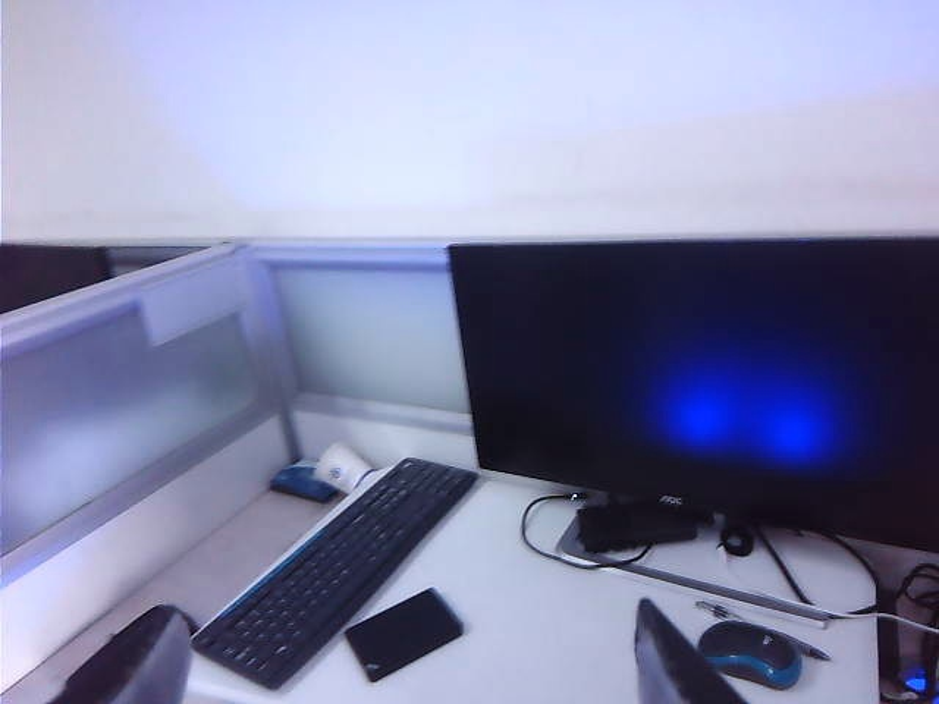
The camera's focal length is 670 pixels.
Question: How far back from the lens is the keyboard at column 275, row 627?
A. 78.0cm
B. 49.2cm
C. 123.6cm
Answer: A.

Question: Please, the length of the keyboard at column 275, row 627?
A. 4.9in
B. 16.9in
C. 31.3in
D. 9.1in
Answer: B.

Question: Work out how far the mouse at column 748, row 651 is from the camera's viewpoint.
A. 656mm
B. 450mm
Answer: A.

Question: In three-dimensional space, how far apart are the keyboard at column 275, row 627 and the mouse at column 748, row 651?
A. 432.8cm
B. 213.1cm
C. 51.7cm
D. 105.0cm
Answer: C.

